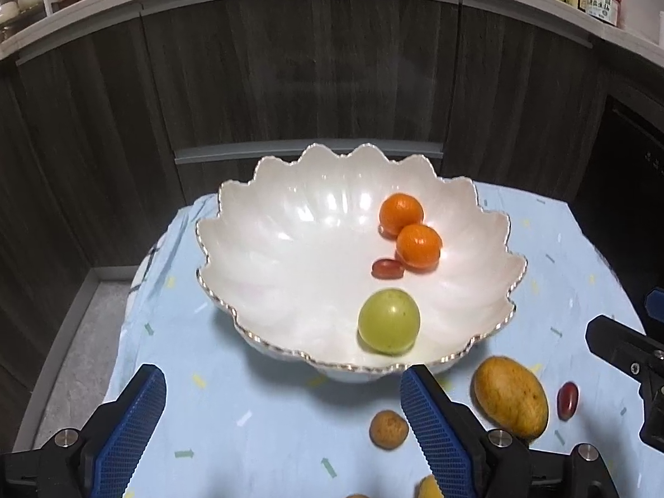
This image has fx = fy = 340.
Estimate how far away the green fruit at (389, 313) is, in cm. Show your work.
Actual span ≈ 4.8 cm
Opposite edges: (389, 288), (389, 354)
Apparent span = 354 - 288 = 66 px
Distance = focal length * actual span / apparent span = 340 * 4.8 / 66 = 24.7 cm
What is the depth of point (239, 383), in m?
0.252
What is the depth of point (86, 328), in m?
0.908
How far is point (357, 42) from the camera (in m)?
0.498
